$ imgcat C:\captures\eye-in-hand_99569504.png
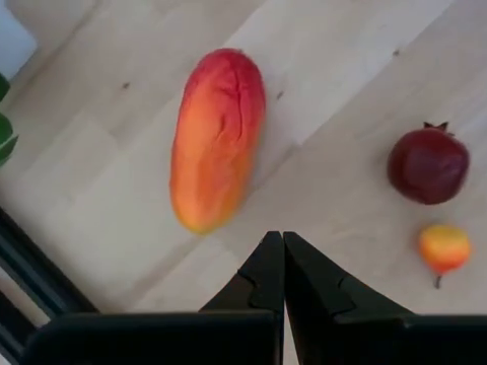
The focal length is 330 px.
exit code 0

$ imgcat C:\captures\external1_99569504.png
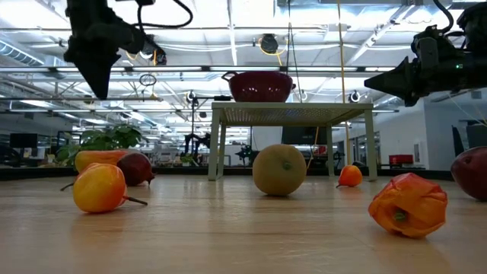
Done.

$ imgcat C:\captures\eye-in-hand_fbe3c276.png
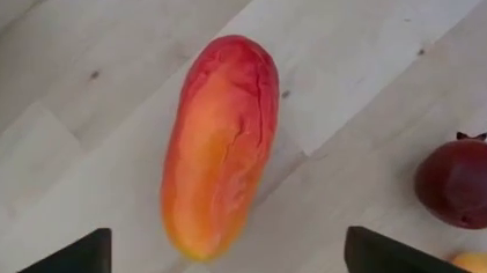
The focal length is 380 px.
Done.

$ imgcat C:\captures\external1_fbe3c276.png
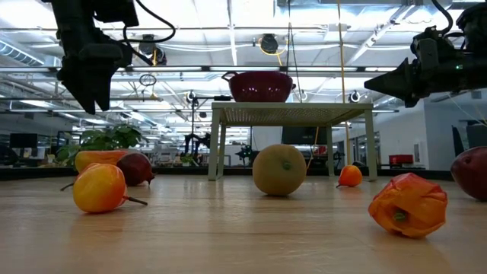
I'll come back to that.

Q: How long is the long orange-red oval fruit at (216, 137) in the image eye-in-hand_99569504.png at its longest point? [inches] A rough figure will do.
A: roughly 5 inches
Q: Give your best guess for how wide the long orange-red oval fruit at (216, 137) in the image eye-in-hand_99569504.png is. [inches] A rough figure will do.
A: roughly 2 inches
